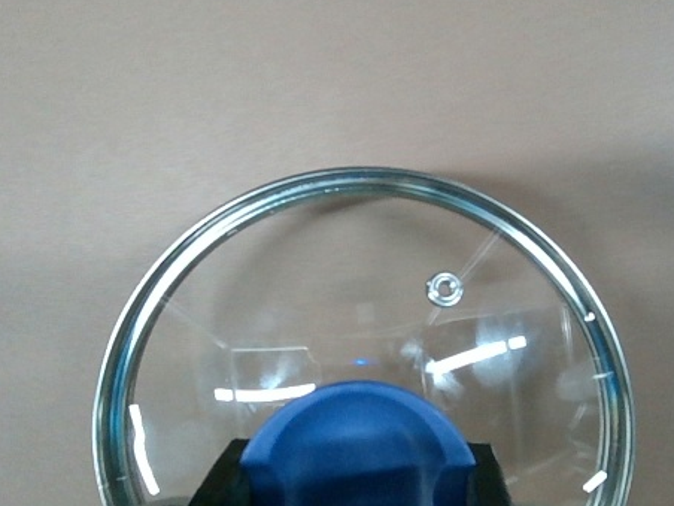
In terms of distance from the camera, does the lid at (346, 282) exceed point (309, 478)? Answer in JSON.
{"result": true}
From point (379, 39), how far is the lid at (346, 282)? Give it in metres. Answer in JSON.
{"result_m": 0.092}
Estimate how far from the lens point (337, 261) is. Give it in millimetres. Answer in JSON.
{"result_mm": 216}
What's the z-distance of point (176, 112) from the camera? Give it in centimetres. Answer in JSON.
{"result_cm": 23.3}
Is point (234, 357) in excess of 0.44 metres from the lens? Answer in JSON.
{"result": false}
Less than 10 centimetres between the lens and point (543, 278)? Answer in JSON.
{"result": false}
